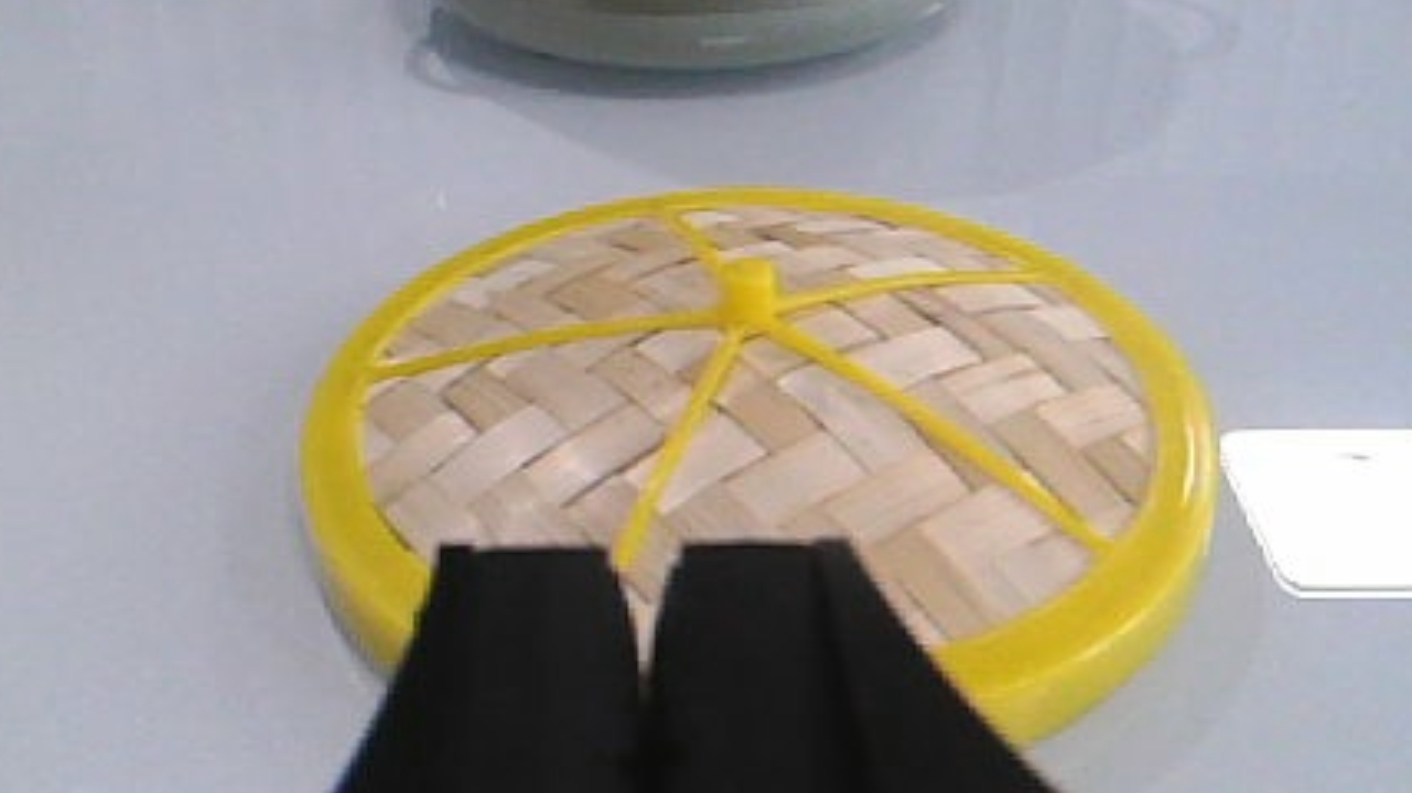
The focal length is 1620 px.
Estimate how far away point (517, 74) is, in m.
0.631
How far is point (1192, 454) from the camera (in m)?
0.376
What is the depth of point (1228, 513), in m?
0.391
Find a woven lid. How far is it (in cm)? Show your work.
Position in the image: (649, 378)
Edge pixels: (319, 392), (1208, 499)
Size in pixels = sqrt((1208 - 319)^2 + (499 - 392)^2) = 895 px
Physical size ≈ 21.2 cm
Distance from the camera = focal length * physical size / size in pixels = 1620 * 21.2 / 895 = 38.4 cm
